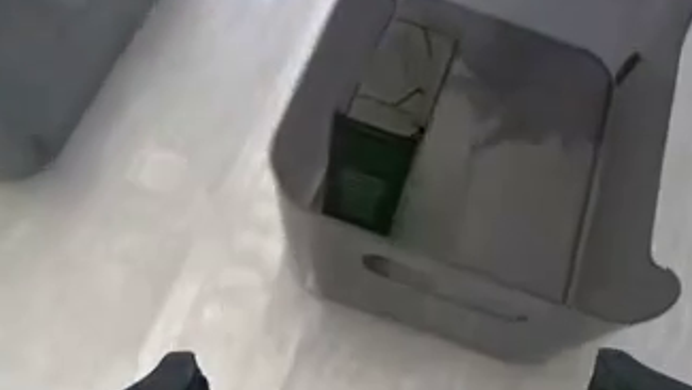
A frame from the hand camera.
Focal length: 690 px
Pixel 656,359 and pixel 218,45 differ in depth, and the closer of them is pixel 656,359.
A straight line from pixel 220,152 to pixel 656,359 would be 21.3 cm long.
The estimated depth of pixel 220,152 from the camera is 31.7 cm.
From the lens, pixel 311,150 is about 23.0 cm away.
The estimated depth of pixel 86,45 from the camera is 29.4 cm.
Seen from the camera, pixel 471,346 lies at a depth of 27.9 cm.
From the lens, pixel 260,269 is about 29.1 cm away.
The distance from pixel 260,269 to pixel 218,45 is 12.1 cm.
